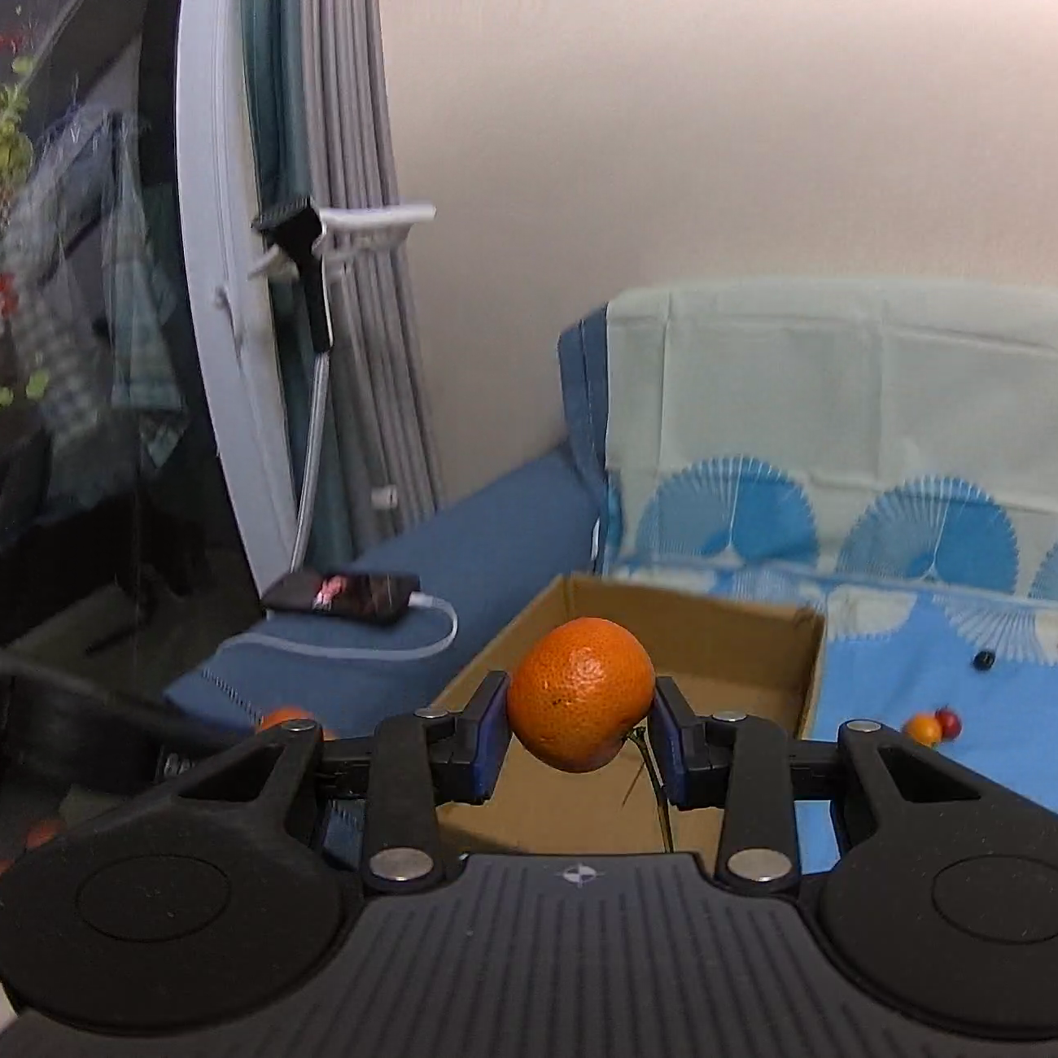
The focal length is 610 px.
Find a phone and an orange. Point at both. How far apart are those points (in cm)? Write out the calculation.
Phone: at (354, 596), depth ≈ 56.7 cm
Orange: at (585, 684), depth ≈ 12.3 cm
Gap in the image plane ≈ 22.4 cm
Depth gap = 56.7 - 12.3 = 44.4 cm
Distance = √(gap in the image plane² + depth gap²) = √(22.4² + 44.4²) = 49.7 cm
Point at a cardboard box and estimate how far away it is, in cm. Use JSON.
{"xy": [752, 659], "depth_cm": 59.9}
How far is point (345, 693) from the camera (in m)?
0.482
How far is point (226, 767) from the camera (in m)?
0.075
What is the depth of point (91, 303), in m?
1.081
